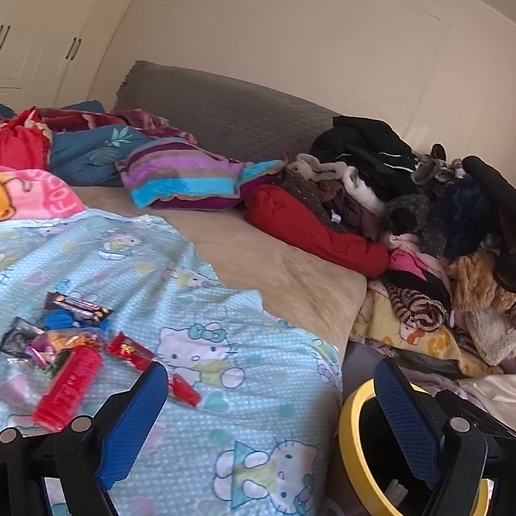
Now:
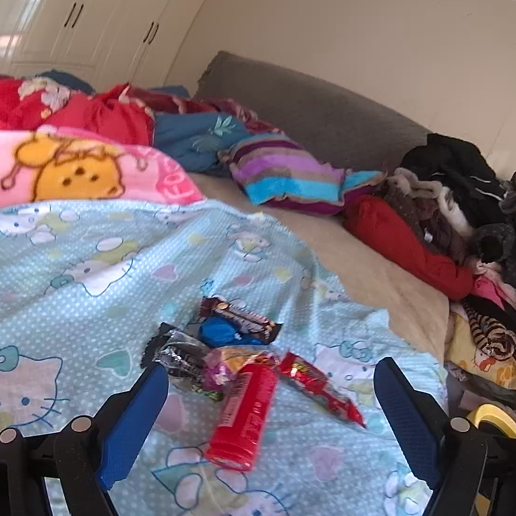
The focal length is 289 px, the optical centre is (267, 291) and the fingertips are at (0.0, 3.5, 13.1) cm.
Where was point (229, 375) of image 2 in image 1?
[55, 354]
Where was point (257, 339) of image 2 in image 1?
[90, 325]
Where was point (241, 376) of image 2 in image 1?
[65, 355]
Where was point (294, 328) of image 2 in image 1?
[141, 315]
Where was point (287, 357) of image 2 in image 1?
[118, 339]
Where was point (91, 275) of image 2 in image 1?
out of view
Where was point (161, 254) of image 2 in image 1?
[32, 263]
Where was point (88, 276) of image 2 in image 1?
out of view
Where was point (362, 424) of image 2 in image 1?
[192, 401]
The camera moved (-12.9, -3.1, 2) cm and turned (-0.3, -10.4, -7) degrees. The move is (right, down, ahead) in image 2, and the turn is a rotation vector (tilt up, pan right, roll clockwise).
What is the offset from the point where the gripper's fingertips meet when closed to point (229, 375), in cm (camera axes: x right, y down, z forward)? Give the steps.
In image 1: (55, 354)
Lens distortion: too large to triangulate
Depth by eye: about 21.9 cm
Right of the camera: about -3.0 cm
Down from the camera: about 6.6 cm
From the fingertips = (right, down, depth) - fingertips = (-3.0, 6.6, 21.9) - (0.0, 3.5, 13.1) = (-3.0, 3.1, 8.8) cm
Between the fingers? no
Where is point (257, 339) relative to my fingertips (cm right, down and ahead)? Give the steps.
In image 1: (90, 325)
Lens distortion: too large to triangulate
Depth by eye: about 26.9 cm
Right of the camera = (x - centre x) * depth / focal length = (257 - 267) * 26.9 / 289 = -0.9 cm
Down from the camera = (y - centre y) * depth / focal length = (339 - 291) * 26.9 / 289 = 4.5 cm
From the fingertips = (right, down, depth) - fingertips = (-0.9, 4.5, 26.9) - (0.0, 3.5, 13.1) = (-0.9, 1.0, 13.8) cm
Between the fingers? no
